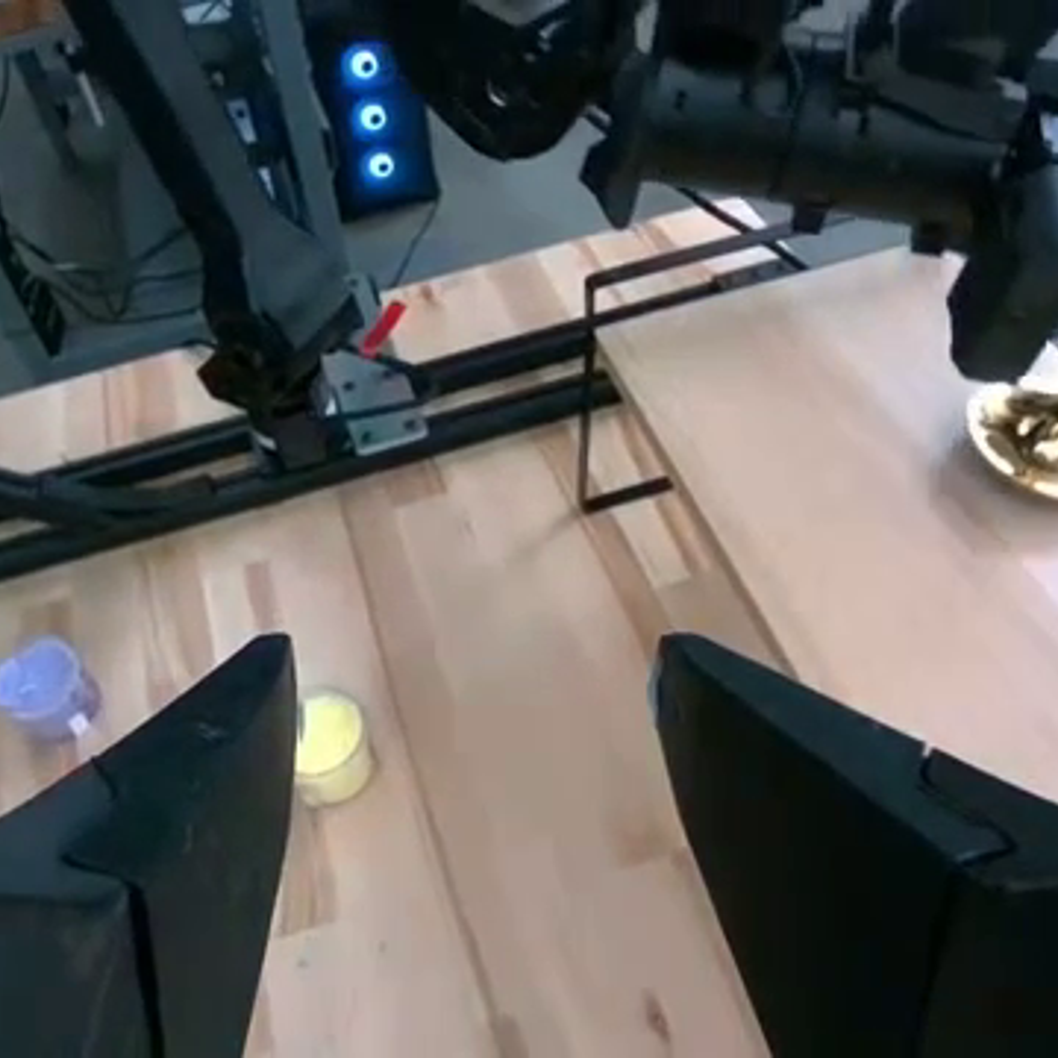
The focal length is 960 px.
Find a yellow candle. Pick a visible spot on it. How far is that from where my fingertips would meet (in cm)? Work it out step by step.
Where the fingertips would meet: at (499, 687), depth ≈ 10.9 cm
Yellow candle: at (330, 745), depth ≈ 49.4 cm
Forward = object depth − fingertip depth = 49.4 − 10.9 = 38.5 cm
Right of the fingertips ≈ -4.9 cm
Down from the fingertips ≈ 9.5 cm
Straight-line distance = √(forward² + right² + down²) = √(38.5² + (-4.9)² + 9.5²) = 40.0 cm
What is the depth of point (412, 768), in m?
0.52
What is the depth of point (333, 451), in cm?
64.5
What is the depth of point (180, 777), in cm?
7.1
